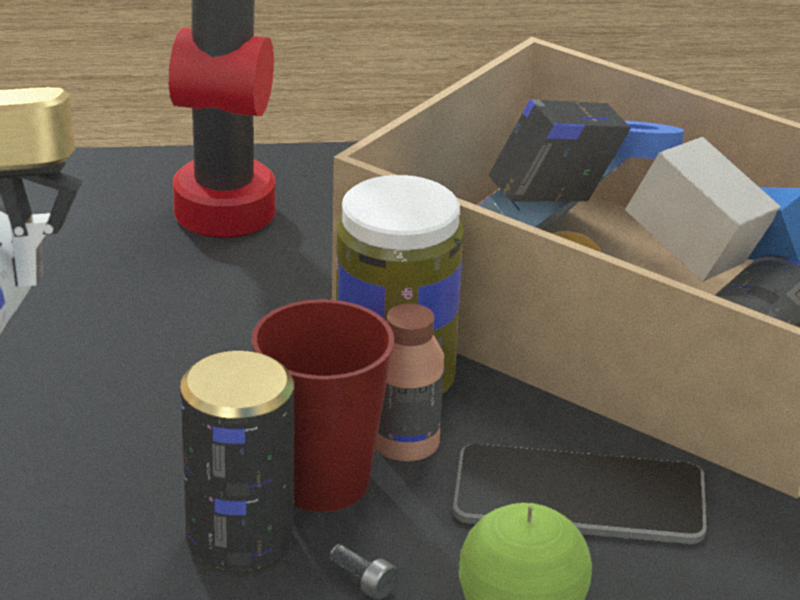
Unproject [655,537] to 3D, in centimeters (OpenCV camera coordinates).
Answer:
(15.9, 14.8, 119.9)

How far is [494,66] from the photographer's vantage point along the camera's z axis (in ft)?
4.898

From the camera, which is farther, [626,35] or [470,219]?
[626,35]

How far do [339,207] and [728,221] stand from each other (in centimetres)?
28.0

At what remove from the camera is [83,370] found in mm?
1339

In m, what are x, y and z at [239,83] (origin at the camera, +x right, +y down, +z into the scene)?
(-0.119, -0.161, 1.426)

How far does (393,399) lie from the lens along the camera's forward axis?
1.239 meters

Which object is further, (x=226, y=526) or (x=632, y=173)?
(x=632, y=173)

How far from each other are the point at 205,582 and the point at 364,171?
0.336 m

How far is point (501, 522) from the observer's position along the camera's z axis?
1.104m

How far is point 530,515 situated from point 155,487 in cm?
26.7

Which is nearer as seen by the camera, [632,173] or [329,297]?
[329,297]

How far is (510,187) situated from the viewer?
4.441 feet

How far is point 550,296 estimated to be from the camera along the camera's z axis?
1.296 metres

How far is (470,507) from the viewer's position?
1.212 meters

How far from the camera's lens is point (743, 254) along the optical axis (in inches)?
52.49

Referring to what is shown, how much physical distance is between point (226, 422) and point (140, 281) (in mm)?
360
